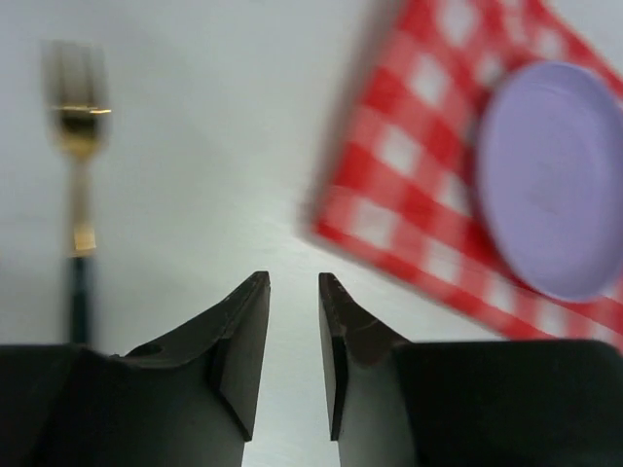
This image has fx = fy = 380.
To get the dark handle out of the picture by the longest sideways route, do I slide it right or left?
(A) right
(B) left
-> A
If this photo were flipped left to right, which half would the dark handle appear in, right or left?
(A) left
(B) right
-> B
